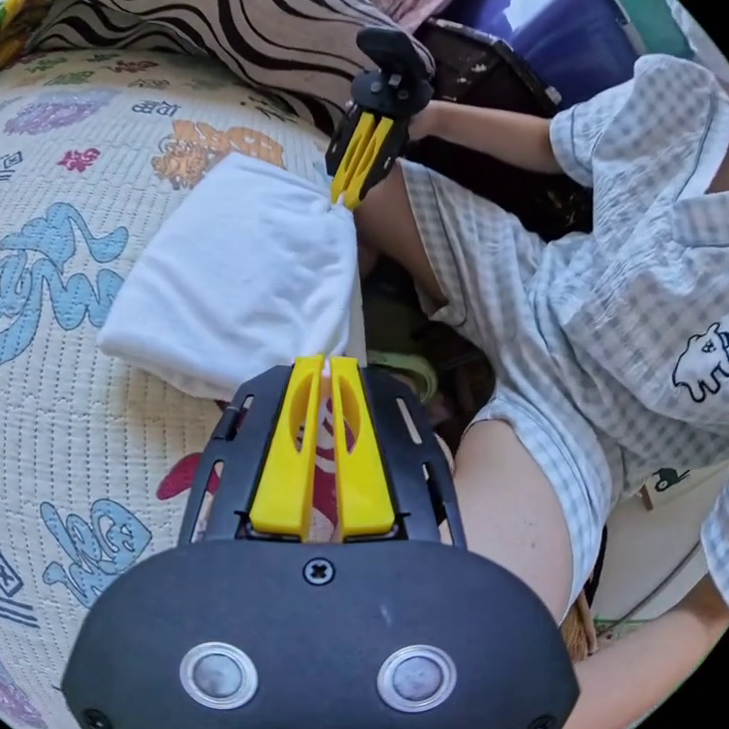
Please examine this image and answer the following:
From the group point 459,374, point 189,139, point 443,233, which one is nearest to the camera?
point 189,139

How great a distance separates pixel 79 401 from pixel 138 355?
0.214 feet

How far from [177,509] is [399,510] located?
0.158 metres

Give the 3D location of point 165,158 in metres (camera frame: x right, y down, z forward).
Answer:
(-0.211, -0.227, 0.201)

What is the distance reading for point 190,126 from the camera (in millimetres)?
238

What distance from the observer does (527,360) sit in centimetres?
29.7

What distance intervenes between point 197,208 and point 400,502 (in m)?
0.221

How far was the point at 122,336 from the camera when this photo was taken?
0.376 ft

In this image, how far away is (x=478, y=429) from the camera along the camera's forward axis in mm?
298

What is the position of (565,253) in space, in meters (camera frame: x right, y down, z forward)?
(0.268, -0.138, 0.299)

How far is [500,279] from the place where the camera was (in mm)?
329

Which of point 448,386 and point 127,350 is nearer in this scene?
point 127,350

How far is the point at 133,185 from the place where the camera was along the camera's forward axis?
17.2 cm

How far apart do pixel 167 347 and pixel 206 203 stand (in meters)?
0.120

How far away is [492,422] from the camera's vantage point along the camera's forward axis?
0.938 ft

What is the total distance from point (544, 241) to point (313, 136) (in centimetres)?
43.0

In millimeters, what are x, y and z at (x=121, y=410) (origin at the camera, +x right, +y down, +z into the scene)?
(-156, 32, 135)

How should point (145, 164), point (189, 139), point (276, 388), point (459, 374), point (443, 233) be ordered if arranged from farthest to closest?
point (459, 374) > point (443, 233) > point (189, 139) > point (145, 164) > point (276, 388)

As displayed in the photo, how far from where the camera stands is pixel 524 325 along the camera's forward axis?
0.301 metres

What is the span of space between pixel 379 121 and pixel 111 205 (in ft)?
0.863

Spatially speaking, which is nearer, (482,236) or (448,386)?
(482,236)

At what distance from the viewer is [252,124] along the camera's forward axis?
0.317 metres

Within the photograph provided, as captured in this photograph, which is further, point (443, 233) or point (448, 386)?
point (448, 386)
